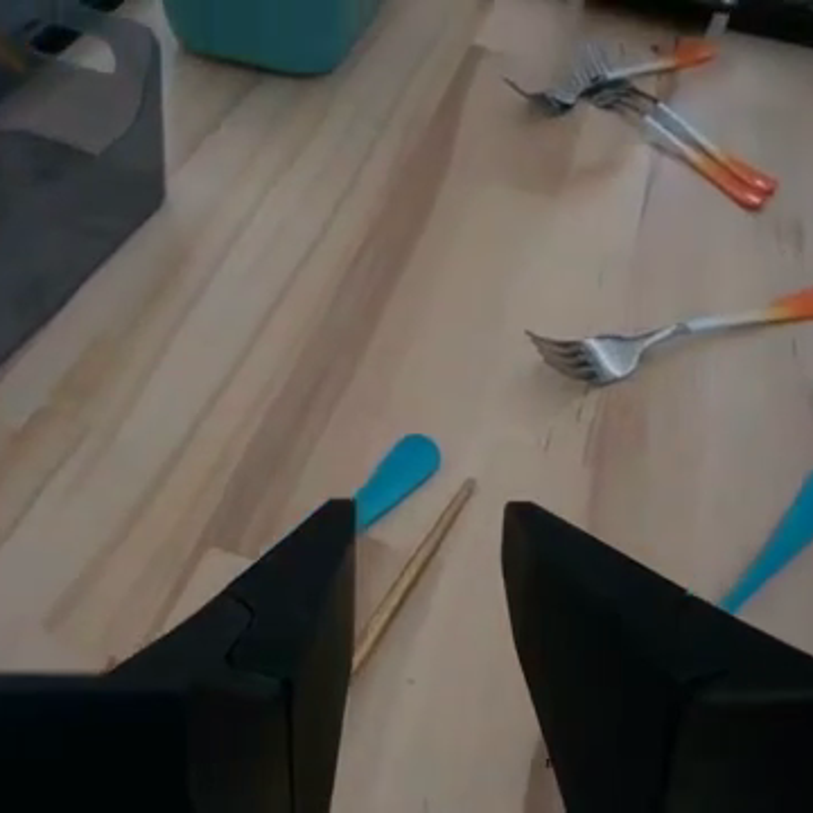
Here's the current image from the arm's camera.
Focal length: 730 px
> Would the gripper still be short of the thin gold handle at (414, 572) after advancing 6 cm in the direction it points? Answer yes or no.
yes
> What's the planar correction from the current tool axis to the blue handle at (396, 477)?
0.1 cm to the left and 7.3 cm down
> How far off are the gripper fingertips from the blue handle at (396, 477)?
19.3 cm
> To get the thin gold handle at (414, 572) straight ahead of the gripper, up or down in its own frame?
down
